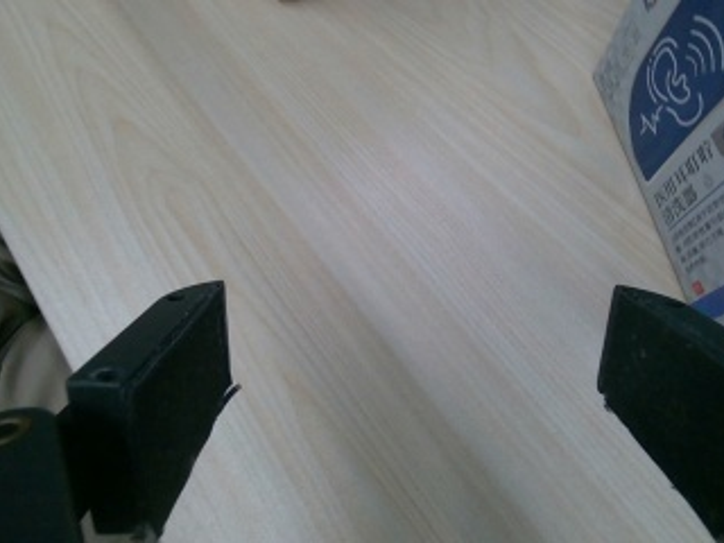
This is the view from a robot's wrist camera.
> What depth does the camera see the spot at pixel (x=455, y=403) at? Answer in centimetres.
19 centimetres
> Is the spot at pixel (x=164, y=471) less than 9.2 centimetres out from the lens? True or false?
true
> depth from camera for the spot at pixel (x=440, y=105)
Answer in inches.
9 inches
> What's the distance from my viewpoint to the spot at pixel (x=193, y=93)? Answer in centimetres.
24 centimetres
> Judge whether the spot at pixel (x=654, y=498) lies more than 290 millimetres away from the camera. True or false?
false
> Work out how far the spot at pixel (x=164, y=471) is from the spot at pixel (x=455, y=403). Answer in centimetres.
13 centimetres
